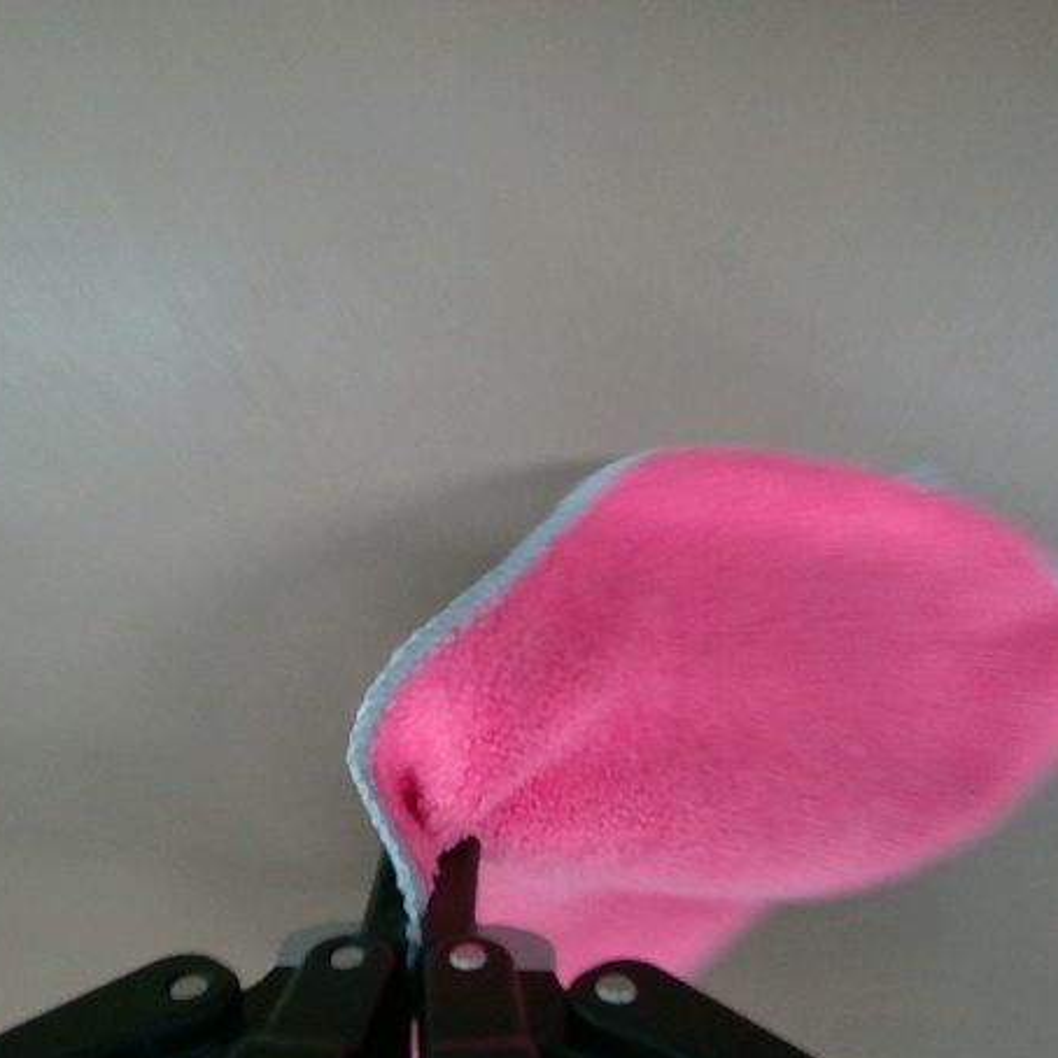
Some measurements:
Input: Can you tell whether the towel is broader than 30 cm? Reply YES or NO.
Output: NO
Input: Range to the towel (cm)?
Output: 23.7 cm or so.
